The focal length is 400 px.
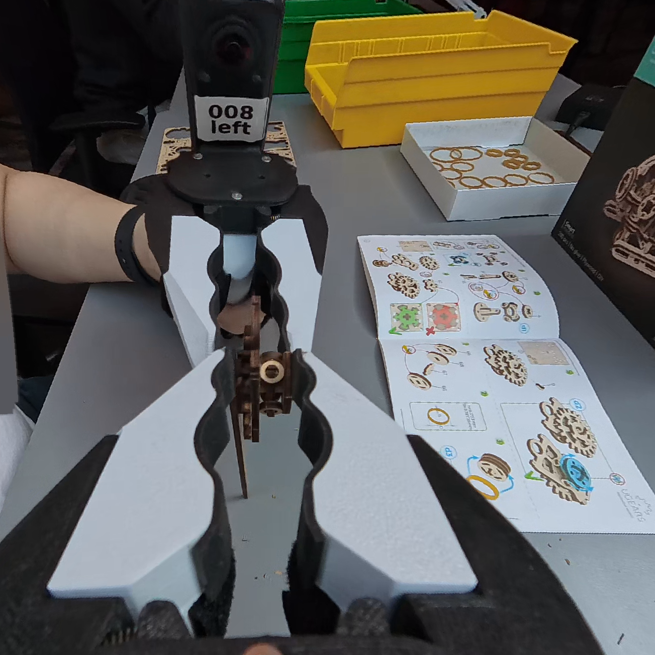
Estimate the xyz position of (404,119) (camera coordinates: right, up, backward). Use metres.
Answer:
(0.093, 0.265, -0.604)

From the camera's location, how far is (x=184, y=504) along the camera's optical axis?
0.228 feet

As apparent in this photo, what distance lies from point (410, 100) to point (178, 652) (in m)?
0.643

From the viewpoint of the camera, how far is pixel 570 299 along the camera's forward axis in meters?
0.391

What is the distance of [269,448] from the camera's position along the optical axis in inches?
9.91

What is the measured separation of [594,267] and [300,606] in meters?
0.382

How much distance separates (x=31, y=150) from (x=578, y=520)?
1424mm

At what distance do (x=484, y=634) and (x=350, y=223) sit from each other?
1.438 ft

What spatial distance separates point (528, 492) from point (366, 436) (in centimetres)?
20.2

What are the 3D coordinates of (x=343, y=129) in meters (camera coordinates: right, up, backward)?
(0.013, 0.252, -0.588)

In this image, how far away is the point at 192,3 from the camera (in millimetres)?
182

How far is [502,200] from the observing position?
474 millimetres

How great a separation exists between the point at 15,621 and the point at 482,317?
0.346 meters

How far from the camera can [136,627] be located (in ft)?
0.177

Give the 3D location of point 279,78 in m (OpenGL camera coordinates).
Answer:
(-0.095, 0.427, -0.784)

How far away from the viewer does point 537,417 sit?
28.9 cm

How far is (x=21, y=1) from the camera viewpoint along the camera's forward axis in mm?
1164

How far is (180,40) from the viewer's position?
95.0cm
